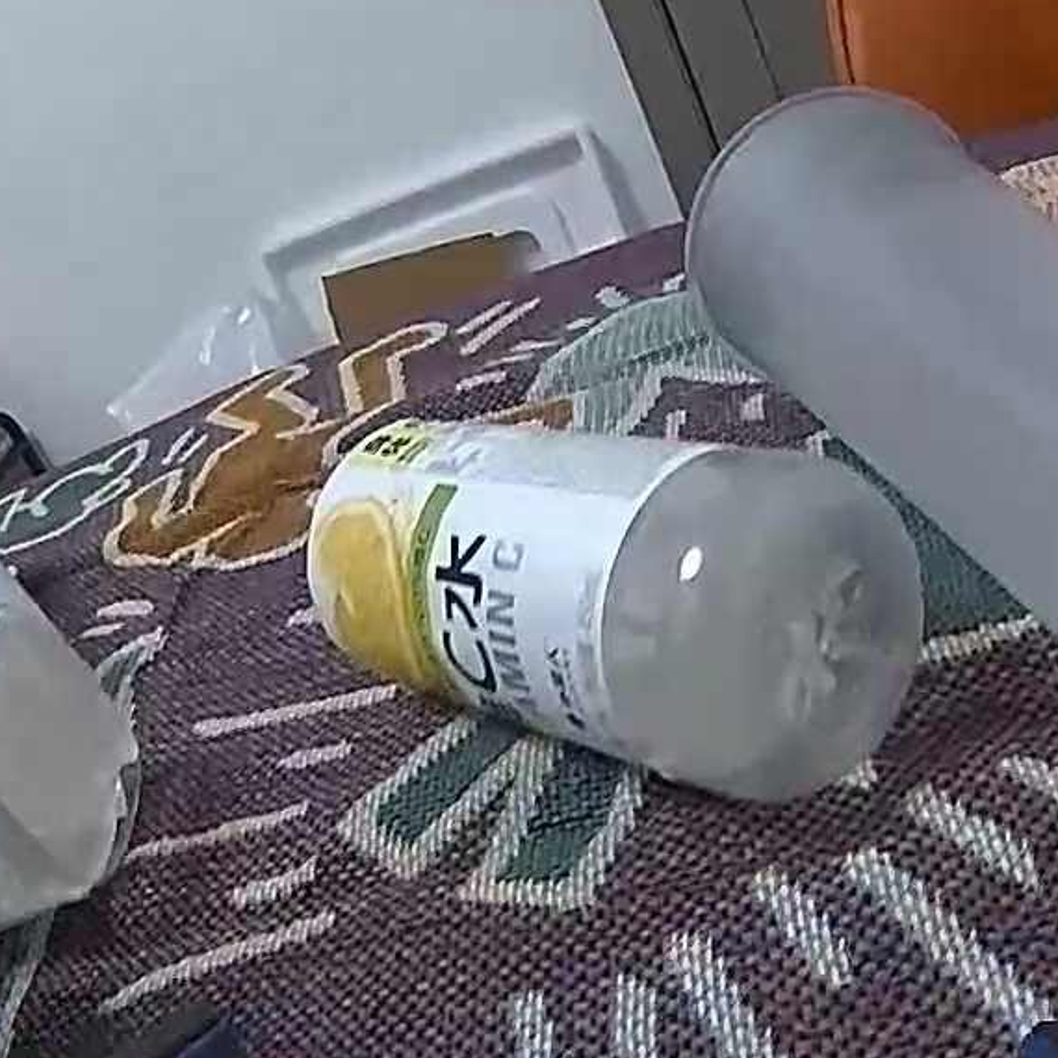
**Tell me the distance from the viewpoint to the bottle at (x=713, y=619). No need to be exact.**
23 centimeters

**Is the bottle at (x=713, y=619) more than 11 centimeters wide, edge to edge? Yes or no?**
no

